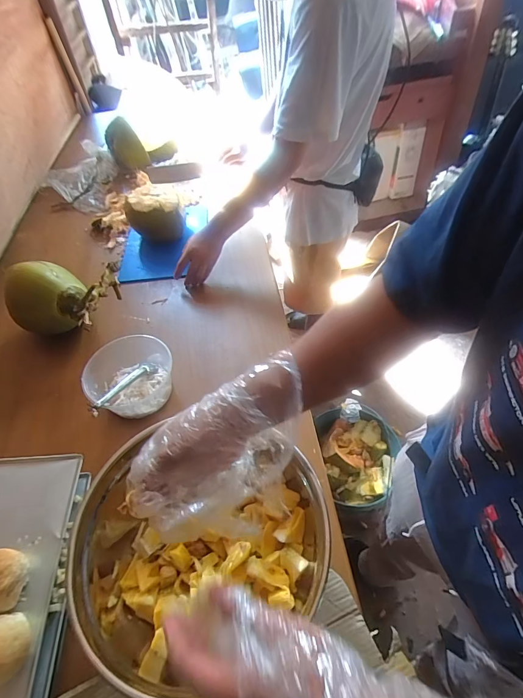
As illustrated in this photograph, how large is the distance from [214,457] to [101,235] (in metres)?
1.014

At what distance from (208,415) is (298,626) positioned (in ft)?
0.633

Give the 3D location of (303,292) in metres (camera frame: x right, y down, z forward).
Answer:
(0.144, -0.194, 1.241)

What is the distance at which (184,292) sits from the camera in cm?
95.7

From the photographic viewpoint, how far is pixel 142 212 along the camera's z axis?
1000mm

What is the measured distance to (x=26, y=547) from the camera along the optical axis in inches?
21.44

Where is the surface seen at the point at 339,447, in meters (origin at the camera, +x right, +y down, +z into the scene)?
(0.258, 0.324, 1.184)

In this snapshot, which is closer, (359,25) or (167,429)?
(167,429)

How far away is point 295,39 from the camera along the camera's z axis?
2.182 ft

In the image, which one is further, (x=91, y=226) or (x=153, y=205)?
(x=91, y=226)

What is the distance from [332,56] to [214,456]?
0.749 metres

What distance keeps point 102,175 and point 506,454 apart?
1574mm

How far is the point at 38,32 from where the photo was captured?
165.8cm

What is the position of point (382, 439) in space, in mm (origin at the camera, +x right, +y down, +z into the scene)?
(396, 296, 1178)

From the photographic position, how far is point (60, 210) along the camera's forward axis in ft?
4.248

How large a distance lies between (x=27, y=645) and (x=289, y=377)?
0.483 meters

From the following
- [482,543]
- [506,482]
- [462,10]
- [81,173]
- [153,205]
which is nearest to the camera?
[506,482]

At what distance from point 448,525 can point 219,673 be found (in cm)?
24.2

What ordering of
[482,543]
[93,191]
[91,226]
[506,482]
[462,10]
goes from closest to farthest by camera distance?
[506,482] < [482,543] < [91,226] < [93,191] < [462,10]

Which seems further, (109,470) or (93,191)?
(93,191)

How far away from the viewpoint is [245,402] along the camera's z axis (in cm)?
37.6

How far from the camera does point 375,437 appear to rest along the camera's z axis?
1186 millimetres

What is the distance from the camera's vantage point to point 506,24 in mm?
1644
